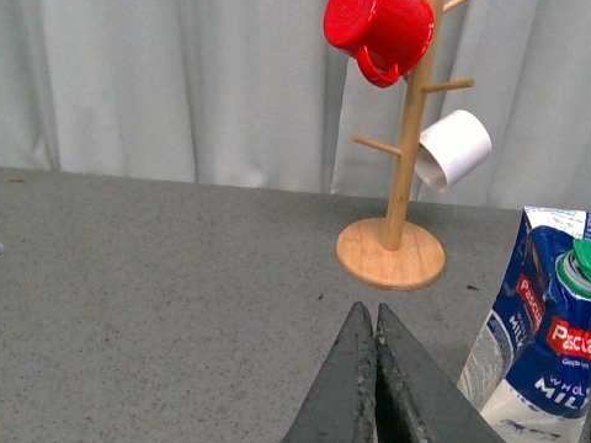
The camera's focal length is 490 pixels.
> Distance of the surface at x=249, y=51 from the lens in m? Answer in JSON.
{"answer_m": 0.619}
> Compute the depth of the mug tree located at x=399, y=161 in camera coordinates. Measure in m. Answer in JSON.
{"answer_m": 0.513}
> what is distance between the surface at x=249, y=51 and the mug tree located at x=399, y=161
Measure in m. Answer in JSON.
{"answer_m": 0.248}
